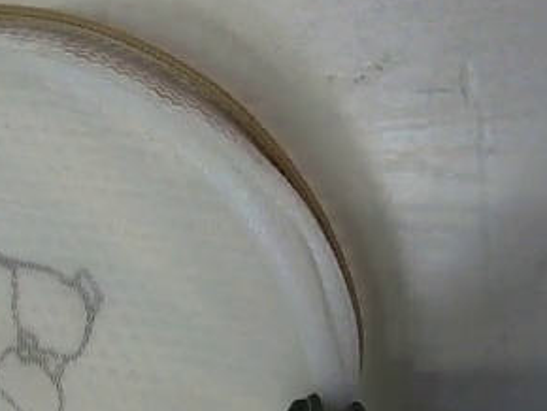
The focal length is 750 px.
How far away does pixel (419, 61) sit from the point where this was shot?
Along the camera's viewing axis, pixel (419, 61) is 4.9 inches out.
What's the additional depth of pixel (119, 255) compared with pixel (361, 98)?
The distance from the camera to pixel (119, 255) minus the distance to pixel (361, 98) comes out to 1.1 inches.
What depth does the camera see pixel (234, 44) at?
In this image, the depth of pixel (234, 44) is roughly 5.5 inches.
